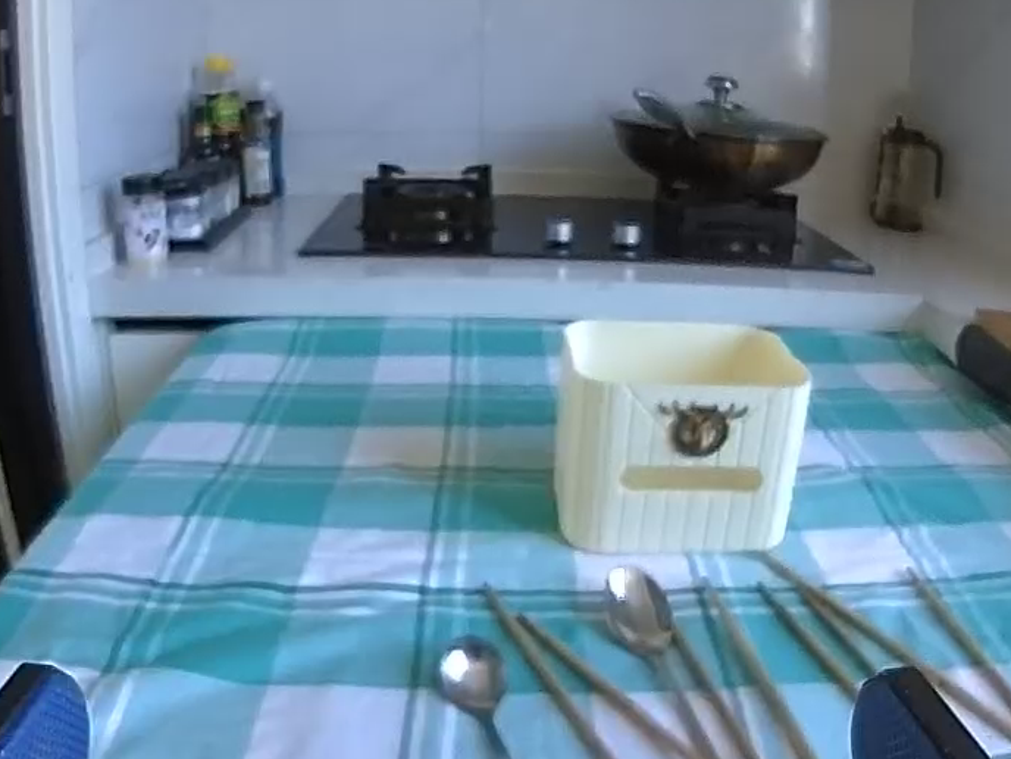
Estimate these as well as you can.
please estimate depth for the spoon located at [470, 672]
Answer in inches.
It's about 18.6 in away.
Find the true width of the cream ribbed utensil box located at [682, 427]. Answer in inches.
roughly 6.5 in
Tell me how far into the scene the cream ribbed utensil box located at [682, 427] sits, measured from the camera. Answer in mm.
Around 571 mm.
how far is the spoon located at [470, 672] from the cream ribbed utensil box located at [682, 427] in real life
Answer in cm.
About 21.2 cm.
